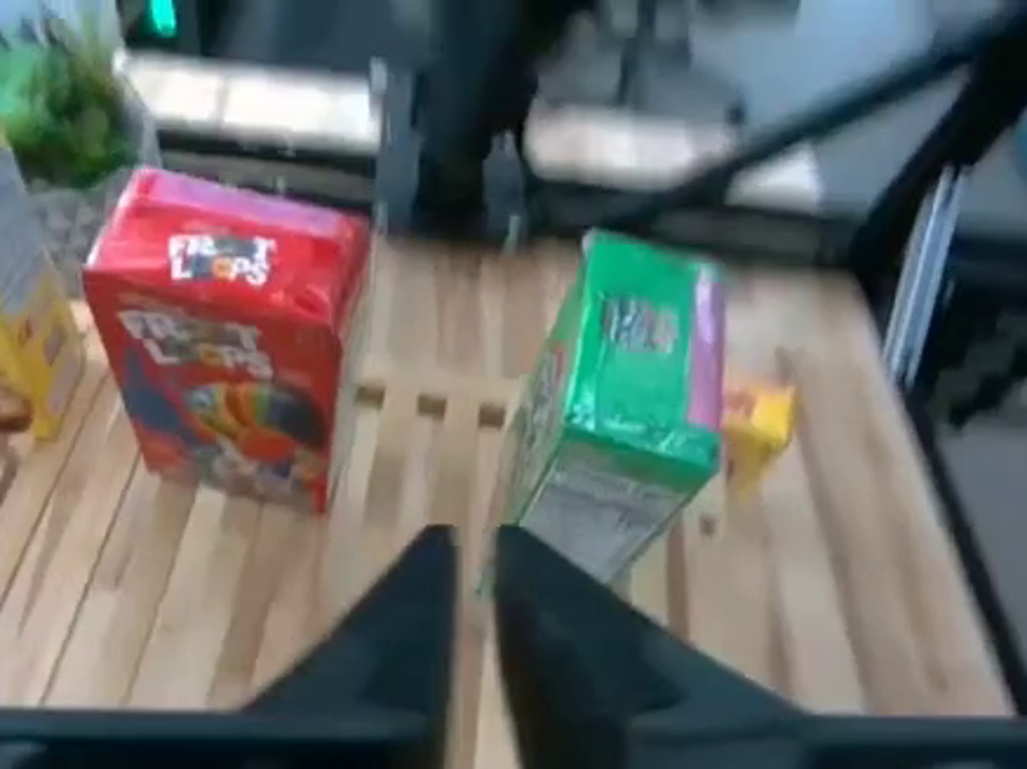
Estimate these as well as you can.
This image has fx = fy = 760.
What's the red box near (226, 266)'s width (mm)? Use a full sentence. The red box near (226, 266) is approximately 76mm in width.
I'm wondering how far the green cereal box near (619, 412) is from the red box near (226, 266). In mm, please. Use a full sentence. The direct distance between the red box near (226, 266) and the green cereal box near (619, 412) works out to 111mm.
